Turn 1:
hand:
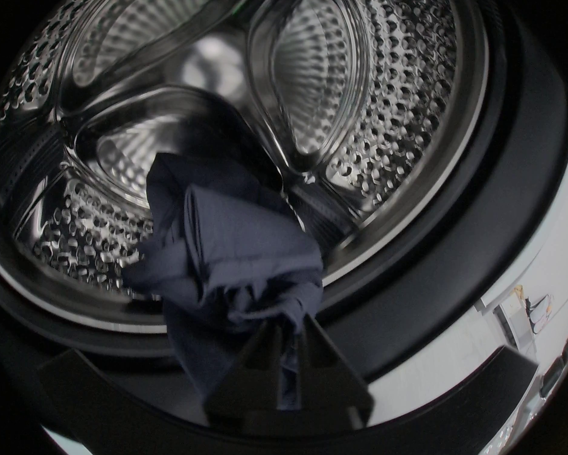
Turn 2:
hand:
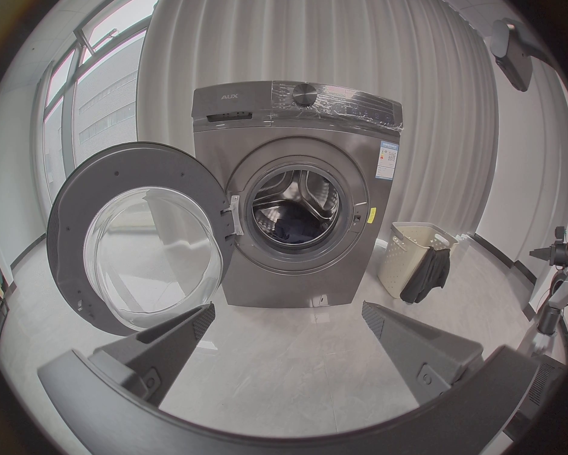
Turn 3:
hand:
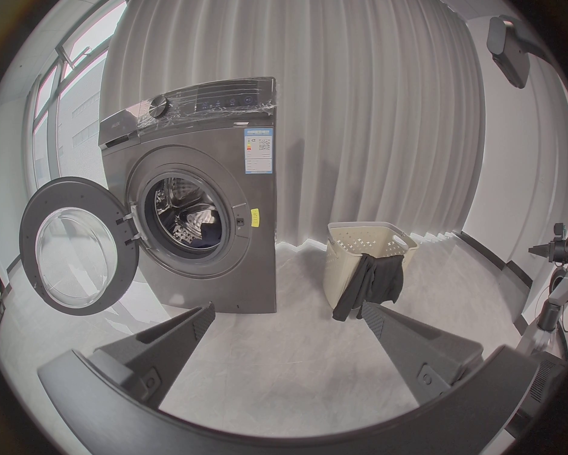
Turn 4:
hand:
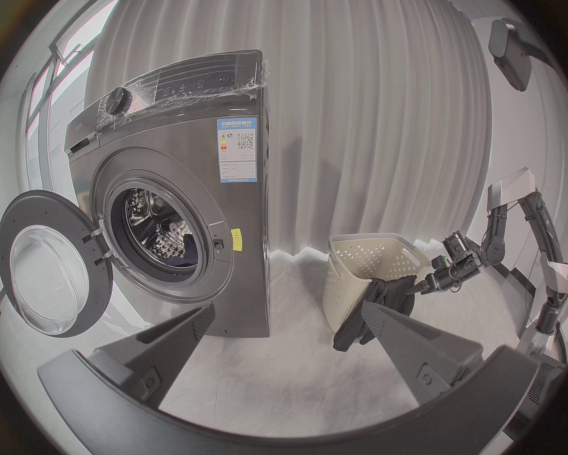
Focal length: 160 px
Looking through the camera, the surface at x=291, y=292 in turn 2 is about 62 cm away.
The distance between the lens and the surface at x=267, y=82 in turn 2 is 30 cm.
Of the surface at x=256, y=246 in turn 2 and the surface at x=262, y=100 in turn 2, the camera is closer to the surface at x=262, y=100 in turn 2.
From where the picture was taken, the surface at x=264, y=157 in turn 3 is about 36 cm away.
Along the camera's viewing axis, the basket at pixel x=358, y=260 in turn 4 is 68 cm out.
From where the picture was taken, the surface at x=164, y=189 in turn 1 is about 14 cm away.
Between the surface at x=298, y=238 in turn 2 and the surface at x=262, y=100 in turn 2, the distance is 47 cm.
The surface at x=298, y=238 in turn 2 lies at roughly 61 cm from the camera.
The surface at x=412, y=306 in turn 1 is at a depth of 8 cm.
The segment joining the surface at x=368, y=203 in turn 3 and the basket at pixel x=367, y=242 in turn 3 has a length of 39 cm.
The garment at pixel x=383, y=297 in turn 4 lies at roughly 39 cm from the camera.
